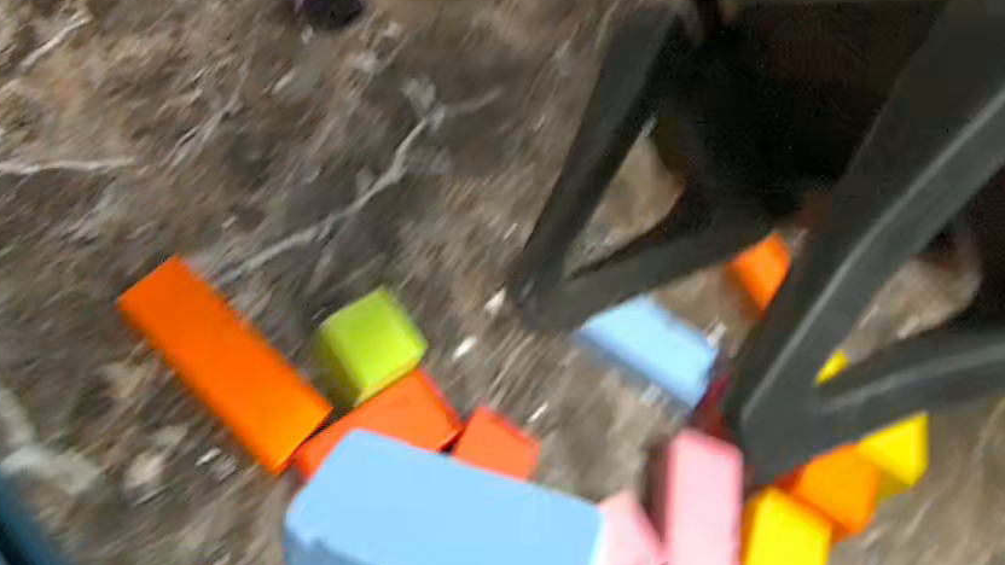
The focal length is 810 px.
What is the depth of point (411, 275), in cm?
36.6
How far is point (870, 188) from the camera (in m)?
0.129
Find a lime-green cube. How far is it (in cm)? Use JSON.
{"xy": [369, 343], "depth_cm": 31.1}
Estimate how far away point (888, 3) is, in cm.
14.7
